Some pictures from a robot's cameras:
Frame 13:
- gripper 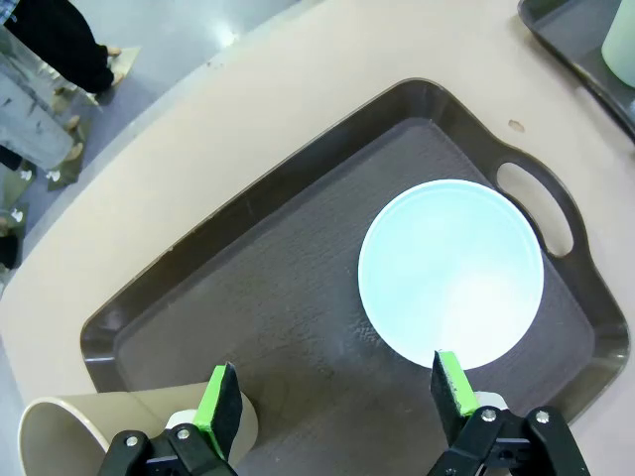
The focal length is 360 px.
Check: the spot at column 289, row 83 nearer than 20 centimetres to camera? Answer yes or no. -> No
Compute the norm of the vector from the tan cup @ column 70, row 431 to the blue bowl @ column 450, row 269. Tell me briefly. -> Roughly 24.1 centimetres.
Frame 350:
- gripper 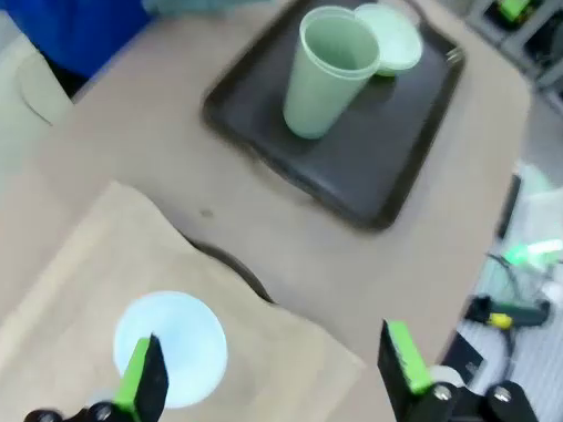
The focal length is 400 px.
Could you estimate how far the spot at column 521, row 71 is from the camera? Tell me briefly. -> 192.1 centimetres or so.
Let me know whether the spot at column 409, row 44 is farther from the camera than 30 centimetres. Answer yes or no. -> Yes
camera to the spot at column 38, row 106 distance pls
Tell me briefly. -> About 136.8 centimetres.
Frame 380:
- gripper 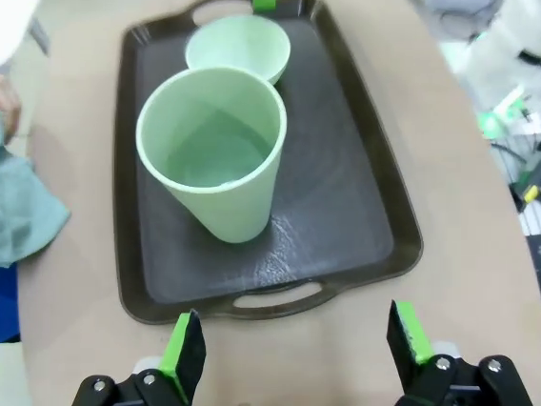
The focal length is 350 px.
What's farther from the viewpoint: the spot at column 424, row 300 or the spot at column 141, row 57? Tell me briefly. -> The farther one is the spot at column 141, row 57.
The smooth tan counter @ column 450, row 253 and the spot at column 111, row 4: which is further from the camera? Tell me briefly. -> the spot at column 111, row 4
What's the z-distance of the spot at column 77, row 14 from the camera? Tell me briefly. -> It's 183.8 centimetres away.
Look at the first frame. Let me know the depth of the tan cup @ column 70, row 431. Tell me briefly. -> The depth is 14.6 centimetres.
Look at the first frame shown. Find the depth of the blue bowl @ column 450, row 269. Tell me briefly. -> Depth: 20.3 centimetres.
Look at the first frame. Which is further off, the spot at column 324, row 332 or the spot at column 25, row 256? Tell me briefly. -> Looks like the spot at column 25, row 256.
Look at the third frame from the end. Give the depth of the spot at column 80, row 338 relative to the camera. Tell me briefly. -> Somewhere near 27.5 centimetres.
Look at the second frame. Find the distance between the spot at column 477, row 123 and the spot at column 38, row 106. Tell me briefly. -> ~153.4 centimetres
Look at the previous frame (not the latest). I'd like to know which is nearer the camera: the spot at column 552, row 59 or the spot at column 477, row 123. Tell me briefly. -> The spot at column 477, row 123 sits closer.
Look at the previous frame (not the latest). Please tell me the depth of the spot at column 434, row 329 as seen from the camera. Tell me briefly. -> 49.6 centimetres or so.
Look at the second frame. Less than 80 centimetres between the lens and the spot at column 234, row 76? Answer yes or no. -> Yes
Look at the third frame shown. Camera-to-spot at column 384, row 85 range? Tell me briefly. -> 40.8 centimetres or so.
